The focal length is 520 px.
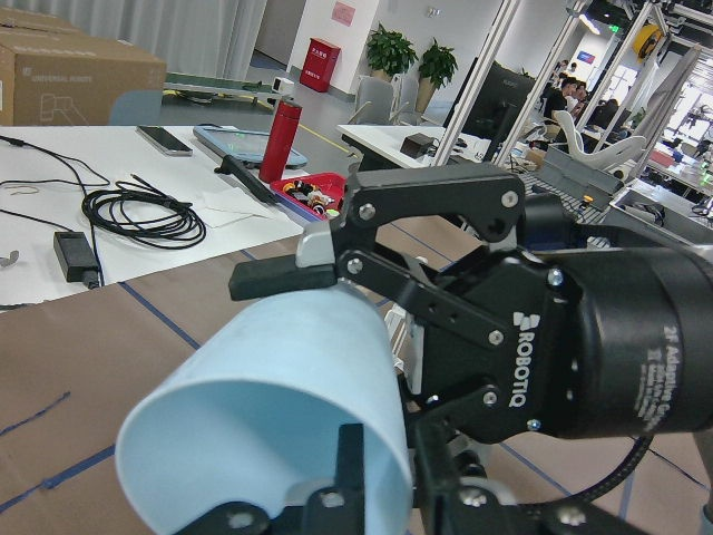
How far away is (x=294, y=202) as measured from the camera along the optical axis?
1.313m

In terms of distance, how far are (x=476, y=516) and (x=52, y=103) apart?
9.892 feet

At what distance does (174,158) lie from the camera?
1.326 meters

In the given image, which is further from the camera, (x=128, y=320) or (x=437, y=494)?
(x=128, y=320)

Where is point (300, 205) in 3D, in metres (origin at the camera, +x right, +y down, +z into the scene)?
(-0.156, -0.156, 1.313)

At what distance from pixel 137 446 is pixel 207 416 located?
0.027 metres

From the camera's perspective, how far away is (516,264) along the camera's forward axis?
182 millimetres

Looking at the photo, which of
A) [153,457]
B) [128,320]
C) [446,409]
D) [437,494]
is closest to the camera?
[437,494]

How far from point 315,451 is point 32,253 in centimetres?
81.2

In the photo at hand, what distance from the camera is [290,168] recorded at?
5.027 ft

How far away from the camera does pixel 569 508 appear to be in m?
0.107

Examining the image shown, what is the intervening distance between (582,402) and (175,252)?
0.909m

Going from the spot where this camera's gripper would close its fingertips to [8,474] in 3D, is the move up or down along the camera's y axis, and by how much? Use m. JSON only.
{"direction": "down", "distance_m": 0.125}

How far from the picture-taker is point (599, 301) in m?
0.176

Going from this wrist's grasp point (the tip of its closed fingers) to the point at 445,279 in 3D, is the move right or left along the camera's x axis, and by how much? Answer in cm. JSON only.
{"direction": "right", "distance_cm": 2.0}

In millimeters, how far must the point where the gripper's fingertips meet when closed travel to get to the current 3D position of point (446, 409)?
36

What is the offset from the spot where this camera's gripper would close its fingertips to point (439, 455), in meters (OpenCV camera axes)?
(0.009, -0.009, -0.024)

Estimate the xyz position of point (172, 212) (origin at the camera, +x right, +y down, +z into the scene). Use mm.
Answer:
(-400, -115, 1090)

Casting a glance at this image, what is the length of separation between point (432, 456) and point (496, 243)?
8.3cm

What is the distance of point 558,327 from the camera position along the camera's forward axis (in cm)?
18.7

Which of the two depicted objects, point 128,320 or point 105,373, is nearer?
point 105,373

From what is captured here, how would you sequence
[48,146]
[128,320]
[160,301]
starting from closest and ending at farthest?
[128,320]
[160,301]
[48,146]

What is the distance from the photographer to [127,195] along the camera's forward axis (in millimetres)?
1070

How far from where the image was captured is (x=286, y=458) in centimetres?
19.2

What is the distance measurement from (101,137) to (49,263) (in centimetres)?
57.1

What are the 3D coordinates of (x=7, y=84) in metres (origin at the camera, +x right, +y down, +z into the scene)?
(-1.632, -0.842, 2.359)

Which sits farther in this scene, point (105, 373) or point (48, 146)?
point (48, 146)
